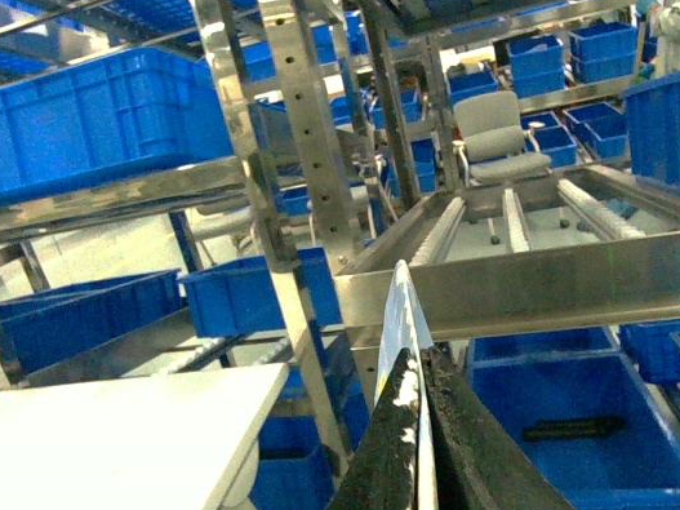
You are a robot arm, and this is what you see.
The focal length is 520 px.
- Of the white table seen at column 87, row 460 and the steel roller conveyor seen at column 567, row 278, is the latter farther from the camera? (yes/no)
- No.
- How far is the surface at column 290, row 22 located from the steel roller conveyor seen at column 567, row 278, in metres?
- 0.467 m.
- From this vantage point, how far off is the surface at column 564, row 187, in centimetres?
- 121.1 cm.
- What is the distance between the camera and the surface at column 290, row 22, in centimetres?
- 66.7 cm.
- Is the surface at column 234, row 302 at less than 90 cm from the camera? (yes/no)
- No.
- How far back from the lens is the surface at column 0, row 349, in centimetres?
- 103.2 cm.
